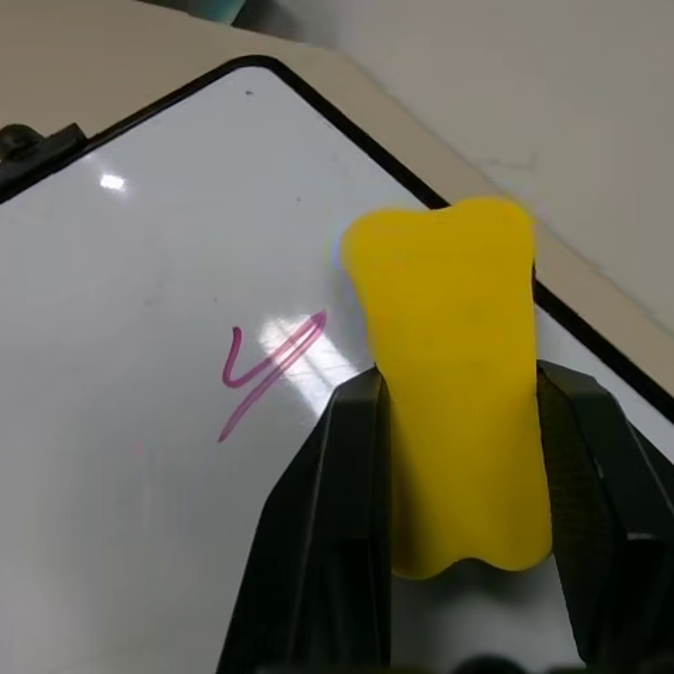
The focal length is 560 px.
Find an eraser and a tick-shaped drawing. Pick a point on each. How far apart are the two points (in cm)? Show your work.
Eraser: at (455, 393), depth ≈ 9.3 cm
Tick-shaped drawing: at (268, 364), depth ≈ 13.0 cm
Offset in the image plane ≈ 4.0 cm
Depth offset = 13.0 - 9.3 = 3.7 cm
Distance = √(offset in the image plane² + depth offset²) = √(4.0² + 3.7²) = 5.4 cm
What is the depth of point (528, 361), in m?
0.10
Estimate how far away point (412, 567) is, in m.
0.09
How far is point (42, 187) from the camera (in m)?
0.15
